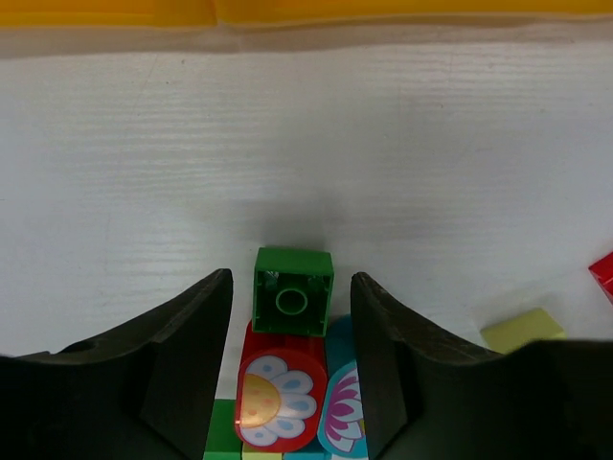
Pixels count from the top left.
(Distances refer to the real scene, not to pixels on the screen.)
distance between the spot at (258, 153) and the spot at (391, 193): 5.7 centimeters.
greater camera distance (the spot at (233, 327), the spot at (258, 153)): The spot at (233, 327).
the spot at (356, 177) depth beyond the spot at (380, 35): 2.1 centimeters.
